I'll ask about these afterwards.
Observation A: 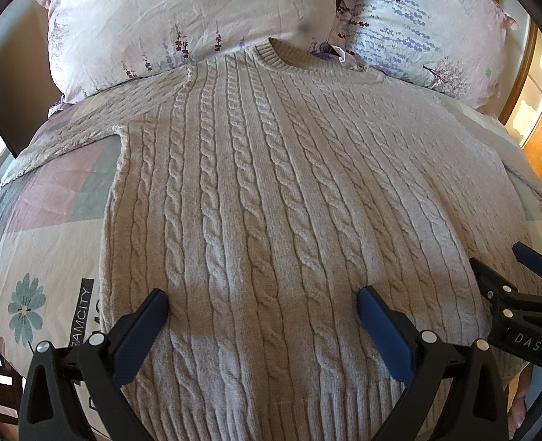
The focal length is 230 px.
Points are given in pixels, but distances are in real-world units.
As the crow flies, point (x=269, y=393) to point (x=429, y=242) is 13.4 cm.
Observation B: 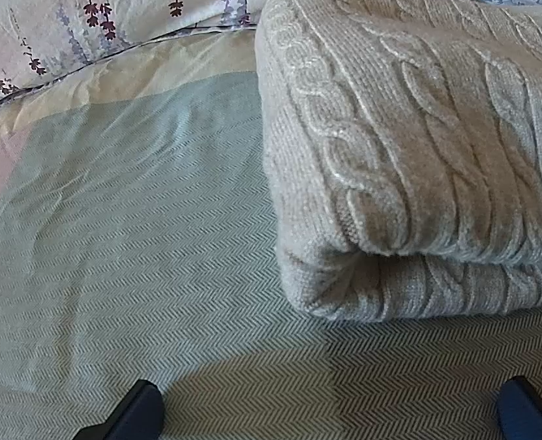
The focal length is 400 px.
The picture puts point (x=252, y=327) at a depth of 11.1 cm.
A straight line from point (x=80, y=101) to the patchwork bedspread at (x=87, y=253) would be 13.4 cm long.
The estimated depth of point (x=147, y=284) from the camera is 12.6 cm.
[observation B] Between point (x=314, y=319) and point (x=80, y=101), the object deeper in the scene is point (x=80, y=101).
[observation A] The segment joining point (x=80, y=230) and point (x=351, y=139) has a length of 23.6 cm.
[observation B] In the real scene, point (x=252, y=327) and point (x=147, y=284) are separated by 3.9 cm, point to point.
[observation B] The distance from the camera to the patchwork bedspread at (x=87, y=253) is 13.8 cm.
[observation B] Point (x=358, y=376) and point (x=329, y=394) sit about 0.9 cm from each other.
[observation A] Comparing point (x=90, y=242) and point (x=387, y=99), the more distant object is point (x=387, y=99).
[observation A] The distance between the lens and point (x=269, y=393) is 8.0 cm.
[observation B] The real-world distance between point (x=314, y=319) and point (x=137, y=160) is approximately 11.1 cm.
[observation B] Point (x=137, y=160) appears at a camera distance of 17.3 cm.
